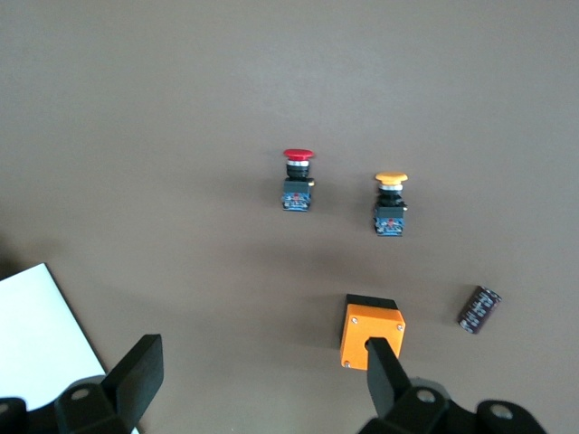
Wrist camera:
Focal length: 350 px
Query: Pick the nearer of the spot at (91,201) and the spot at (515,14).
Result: the spot at (515,14)
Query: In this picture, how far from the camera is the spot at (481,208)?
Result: 46.1 centimeters
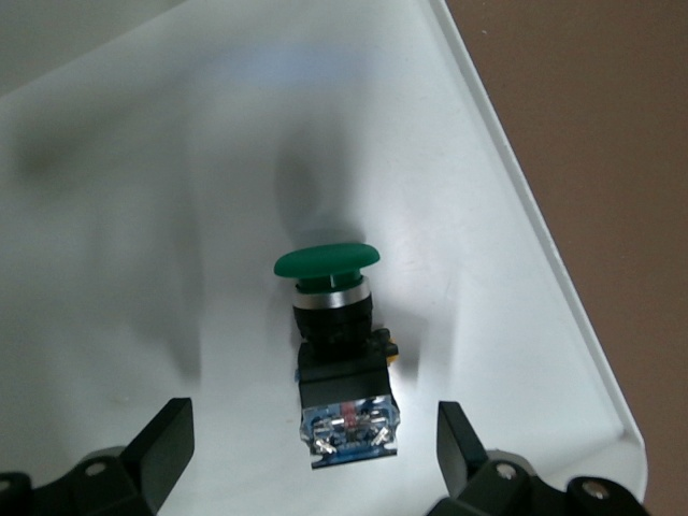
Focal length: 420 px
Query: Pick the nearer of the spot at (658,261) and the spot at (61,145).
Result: the spot at (61,145)
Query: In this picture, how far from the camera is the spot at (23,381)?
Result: 18.1 centimeters
